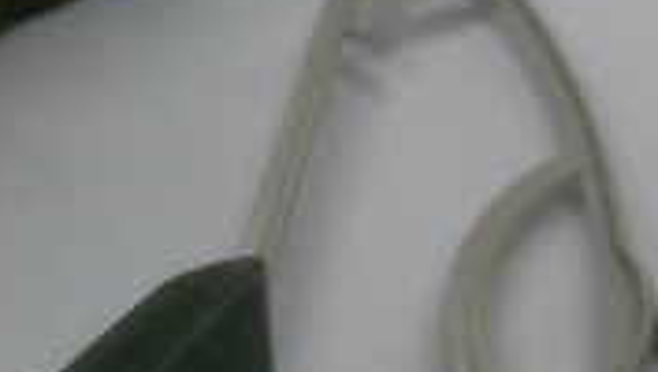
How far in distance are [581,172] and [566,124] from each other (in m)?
0.025

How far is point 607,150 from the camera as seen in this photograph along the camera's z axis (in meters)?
0.244

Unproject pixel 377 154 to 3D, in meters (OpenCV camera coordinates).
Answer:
(0.016, -0.010, 0.264)

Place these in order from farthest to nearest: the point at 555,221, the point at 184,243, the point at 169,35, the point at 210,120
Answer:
the point at 169,35 > the point at 210,120 > the point at 184,243 > the point at 555,221

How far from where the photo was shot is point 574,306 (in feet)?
0.675

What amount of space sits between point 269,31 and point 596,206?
0.156m

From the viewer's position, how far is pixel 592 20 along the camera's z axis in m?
0.293

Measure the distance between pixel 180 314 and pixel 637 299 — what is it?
14.0 centimetres

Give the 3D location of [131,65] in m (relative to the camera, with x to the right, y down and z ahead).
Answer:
(-0.069, -0.044, 0.323)

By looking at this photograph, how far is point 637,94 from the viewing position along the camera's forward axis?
0.853 feet

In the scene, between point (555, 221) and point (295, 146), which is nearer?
point (555, 221)

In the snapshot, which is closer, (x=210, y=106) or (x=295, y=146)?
(x=295, y=146)

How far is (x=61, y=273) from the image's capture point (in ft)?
0.831

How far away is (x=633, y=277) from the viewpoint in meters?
0.196

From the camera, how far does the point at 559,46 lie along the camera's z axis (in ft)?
0.937

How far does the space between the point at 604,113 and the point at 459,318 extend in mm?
98

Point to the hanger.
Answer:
(592, 303)

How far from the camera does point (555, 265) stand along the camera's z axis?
0.216 metres
